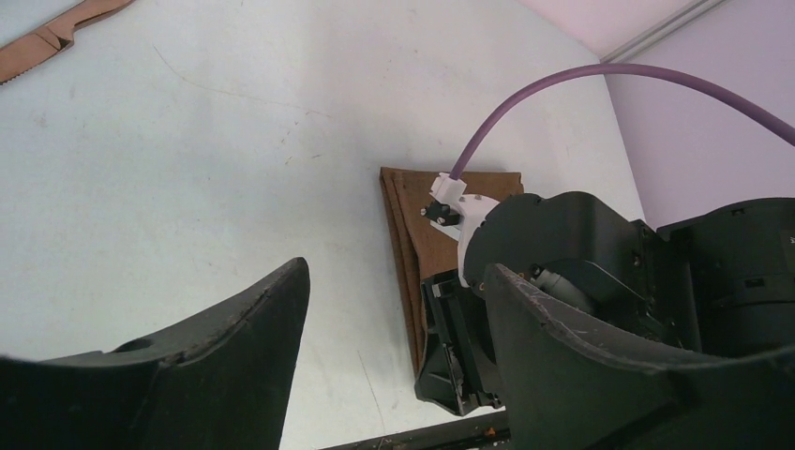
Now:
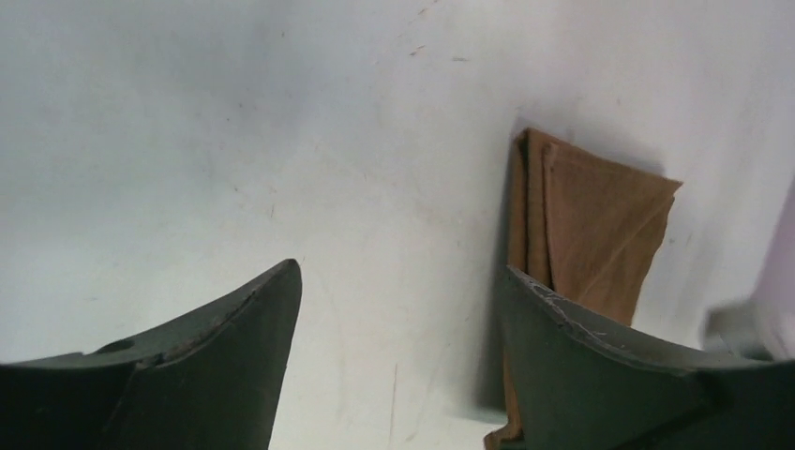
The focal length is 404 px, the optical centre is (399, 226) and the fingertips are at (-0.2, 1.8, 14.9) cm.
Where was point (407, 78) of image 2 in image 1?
[288, 176]
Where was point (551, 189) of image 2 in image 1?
[407, 198]
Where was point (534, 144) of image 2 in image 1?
[386, 178]
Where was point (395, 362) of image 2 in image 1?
[356, 349]
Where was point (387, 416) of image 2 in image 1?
[368, 392]
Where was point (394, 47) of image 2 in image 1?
[273, 163]
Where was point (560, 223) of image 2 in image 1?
[422, 218]
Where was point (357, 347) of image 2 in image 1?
[324, 344]
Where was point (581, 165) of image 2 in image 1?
[428, 179]
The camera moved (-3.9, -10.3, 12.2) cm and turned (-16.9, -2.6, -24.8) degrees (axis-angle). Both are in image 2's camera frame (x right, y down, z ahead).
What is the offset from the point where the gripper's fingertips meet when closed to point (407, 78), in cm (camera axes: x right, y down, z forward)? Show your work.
In image 1: (288, 176)
Lens distortion: small
Without the rotation = (288, 176) rotated by (16.9, 2.6, 24.8) degrees = (358, 8)
Parallax in y = 8 − 78 = -70 px
Pixels from centre = 8 − 226 = -218 px
Depth = (focal length × move down − pixels from centre × move ahead) ÷ parallax = (404 × (-10.3) − (-218) × 12.2) ÷ (-70) = (-4161.2 − (-2659.6)) ÷ (-70) = -1501.6 ÷ (-70) = 21.5 cm
Right of the camera = (x − centre x) × depth ÷ focal length = (407 − 399) × 21.5 ÷ 404 = 0.4 cm
Down from the camera = (y − centre y) × depth ÷ focal length = (78 − 226) × 21.5 ÷ 404 = -7.9 cm
Offset = (right, down, depth) − fingertips = (0.4, -7.9, 21.5) − (-0.2, 1.8, 14.9) = (0.6, -9.7, 6.6) cm
Between the fingers? no
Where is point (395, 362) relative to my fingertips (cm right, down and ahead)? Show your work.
In image 1: (356, 349)
Lens distortion: small
Without the rotation = (356, 349) rotated by (16.9, 2.6, 24.8) degrees = (355, 205)
Parallax in y = 205 − 362 = -157 px
Pixels from centre = 205 − 226 = -21 px
Depth = (focal length × move down − pixels from centre × move ahead) ÷ parallax = (404 × (-10.3) − (-21) × 12.2) ÷ (-157) = (-4161.2 − (-256.2)) ÷ (-157) = -3905 ÷ (-157) = 24.9 cm
Right of the camera = (x − centre x) × depth ÷ focal length = (395 − 399) × 24.9 ÷ 404 = -0.2 cm
Down from the camera = (y − centre y) × depth ÷ focal length = (362 − 226) × 24.9 ÷ 404 = 8.4 cm
Offset = (right, down, depth) − fingertips = (-0.2, 8.4, 24.9) − (-0.2, 1.8, 14.9) = (0.0, 6.6, 10.0) cm
Between the fingers? no
